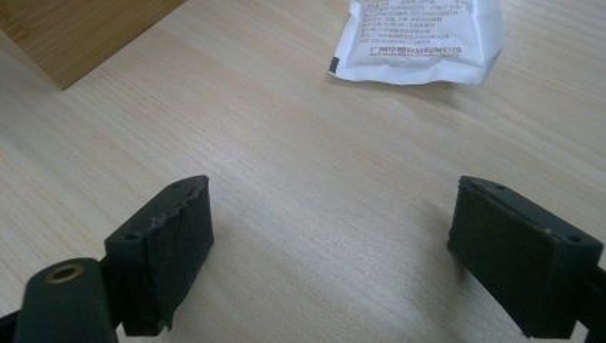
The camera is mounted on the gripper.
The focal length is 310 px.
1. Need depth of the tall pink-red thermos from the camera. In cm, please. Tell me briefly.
I can't find the tall pink-red thermos in this picture.
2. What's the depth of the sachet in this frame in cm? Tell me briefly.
That's 12.8 centimeters.
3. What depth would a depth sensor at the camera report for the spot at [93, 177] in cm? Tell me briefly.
Close to 11.6 centimeters.
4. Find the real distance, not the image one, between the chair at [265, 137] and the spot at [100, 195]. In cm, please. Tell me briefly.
This image doesn't seem to have a chair in it.
